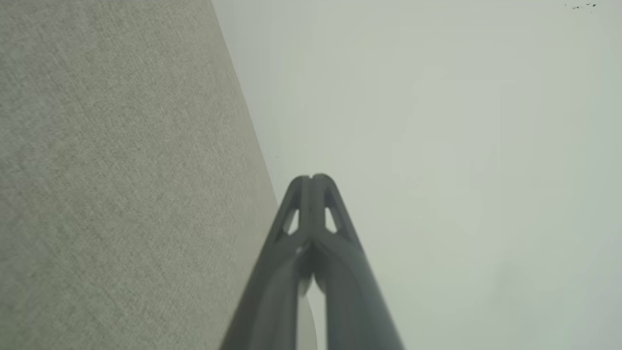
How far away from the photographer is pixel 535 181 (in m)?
0.74

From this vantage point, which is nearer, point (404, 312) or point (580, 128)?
point (580, 128)

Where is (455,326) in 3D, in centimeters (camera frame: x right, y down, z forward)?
(41.7, 44.0, 103.6)

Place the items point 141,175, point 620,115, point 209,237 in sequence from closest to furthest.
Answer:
point 141,175
point 209,237
point 620,115

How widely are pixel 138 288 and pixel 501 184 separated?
74.0 centimetres

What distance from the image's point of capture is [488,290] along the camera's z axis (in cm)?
95.2

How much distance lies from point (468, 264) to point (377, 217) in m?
0.29

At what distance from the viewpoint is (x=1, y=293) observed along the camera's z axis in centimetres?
14.5

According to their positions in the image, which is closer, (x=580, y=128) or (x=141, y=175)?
(x=141, y=175)

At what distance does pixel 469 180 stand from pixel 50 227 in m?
0.74

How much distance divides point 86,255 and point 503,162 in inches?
29.18

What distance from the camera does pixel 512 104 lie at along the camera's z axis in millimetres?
642

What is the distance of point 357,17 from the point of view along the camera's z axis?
1.877 ft

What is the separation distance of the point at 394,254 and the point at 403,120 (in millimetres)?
378

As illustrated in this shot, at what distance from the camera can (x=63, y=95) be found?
7.01 inches

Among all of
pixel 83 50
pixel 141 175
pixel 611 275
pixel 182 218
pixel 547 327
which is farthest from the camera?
pixel 547 327

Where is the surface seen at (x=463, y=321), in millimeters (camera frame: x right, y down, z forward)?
(433, 415, 1015)

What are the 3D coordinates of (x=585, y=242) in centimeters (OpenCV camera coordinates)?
(65.9, 16.4, 82.6)

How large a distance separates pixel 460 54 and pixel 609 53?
259 millimetres

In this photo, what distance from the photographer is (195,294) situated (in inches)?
10.89

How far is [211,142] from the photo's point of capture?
0.33 m

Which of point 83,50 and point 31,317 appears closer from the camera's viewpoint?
point 31,317

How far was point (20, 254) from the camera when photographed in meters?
0.15
